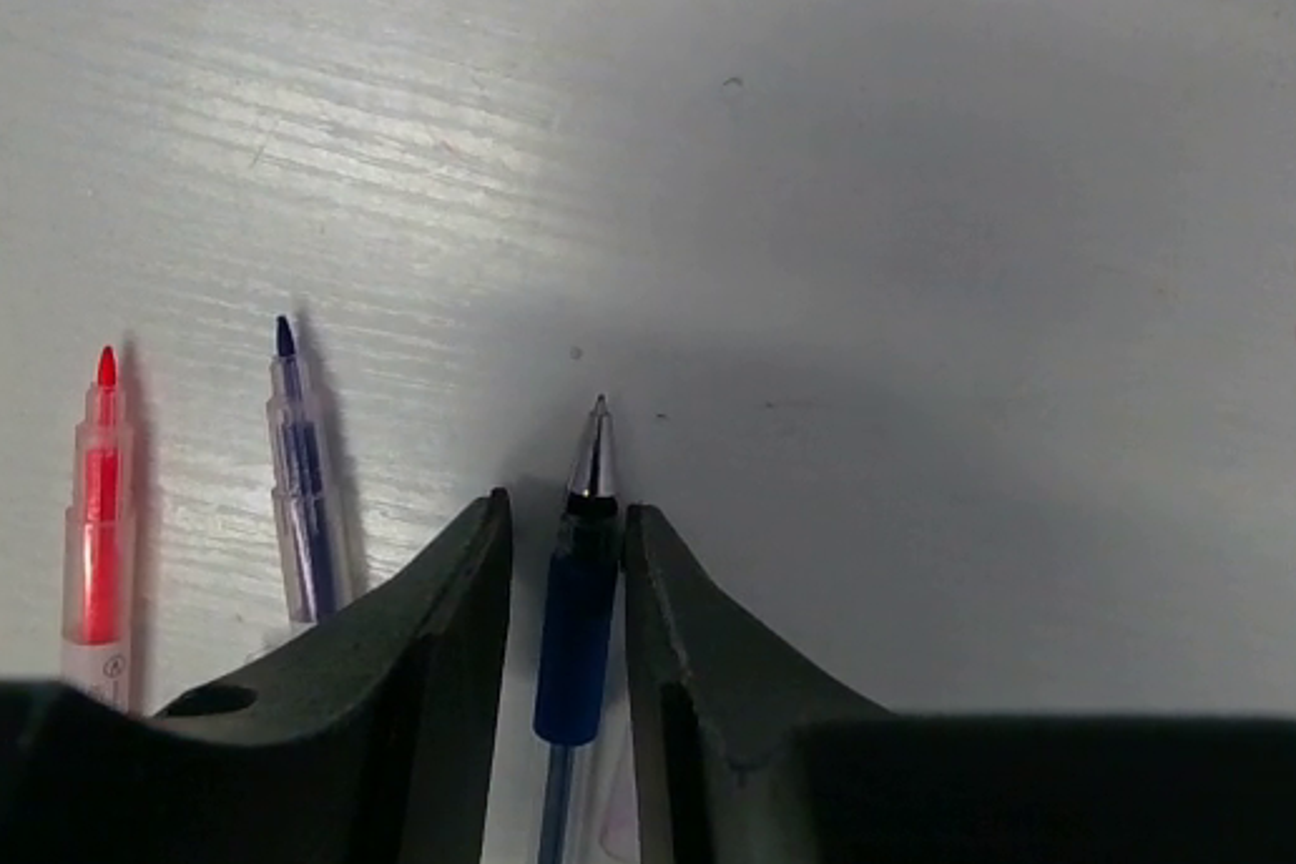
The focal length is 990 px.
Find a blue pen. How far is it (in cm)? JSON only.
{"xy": [586, 563], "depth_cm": 14.7}
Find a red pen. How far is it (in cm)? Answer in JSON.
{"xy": [99, 573], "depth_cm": 15.0}
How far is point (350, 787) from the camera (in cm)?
6.8
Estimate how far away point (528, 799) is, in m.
0.164
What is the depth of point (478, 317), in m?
0.145
